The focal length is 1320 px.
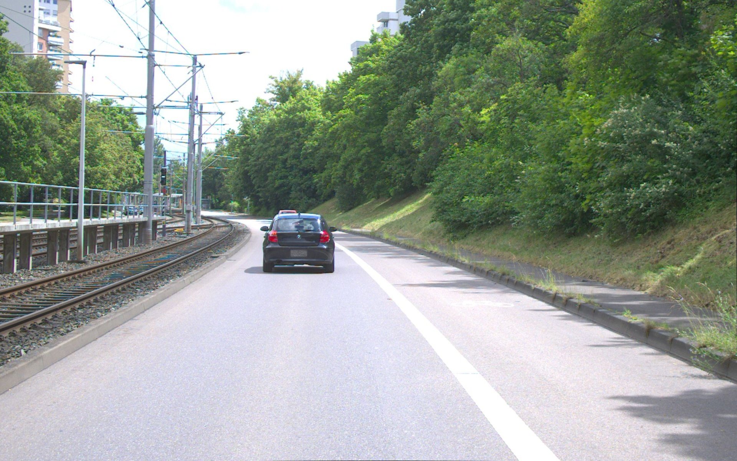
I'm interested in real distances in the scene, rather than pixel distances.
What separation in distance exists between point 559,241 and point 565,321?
16350 mm

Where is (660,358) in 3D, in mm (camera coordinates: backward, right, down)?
(-13764, 3079, 1374)

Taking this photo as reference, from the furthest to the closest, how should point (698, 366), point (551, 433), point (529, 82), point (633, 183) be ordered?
1. point (529, 82)
2. point (633, 183)
3. point (698, 366)
4. point (551, 433)

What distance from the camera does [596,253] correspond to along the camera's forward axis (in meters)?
28.7

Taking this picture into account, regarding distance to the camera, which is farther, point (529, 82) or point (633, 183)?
point (529, 82)

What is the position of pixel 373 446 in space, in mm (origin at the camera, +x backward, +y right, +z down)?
(-8534, 46, 1425)

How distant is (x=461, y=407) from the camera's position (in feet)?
33.8

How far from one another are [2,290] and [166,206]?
30645 mm

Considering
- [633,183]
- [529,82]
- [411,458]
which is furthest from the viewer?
[529,82]

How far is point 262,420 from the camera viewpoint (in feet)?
31.4

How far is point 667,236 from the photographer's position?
84.8 ft

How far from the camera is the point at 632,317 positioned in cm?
1675

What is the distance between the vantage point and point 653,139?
2625 centimetres

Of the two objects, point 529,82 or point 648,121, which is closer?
point 648,121

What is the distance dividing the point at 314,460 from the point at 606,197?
2216cm

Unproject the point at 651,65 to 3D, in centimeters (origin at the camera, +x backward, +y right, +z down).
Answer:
(-2770, 601, -334)

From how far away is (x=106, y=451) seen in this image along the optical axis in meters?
8.27

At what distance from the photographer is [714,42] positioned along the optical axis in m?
27.1

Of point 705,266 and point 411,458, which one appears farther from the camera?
point 705,266

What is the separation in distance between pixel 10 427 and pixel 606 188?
70.9 ft

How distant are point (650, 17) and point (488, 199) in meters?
14.4

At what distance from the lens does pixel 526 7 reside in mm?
54296

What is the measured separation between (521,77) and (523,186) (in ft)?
14.0
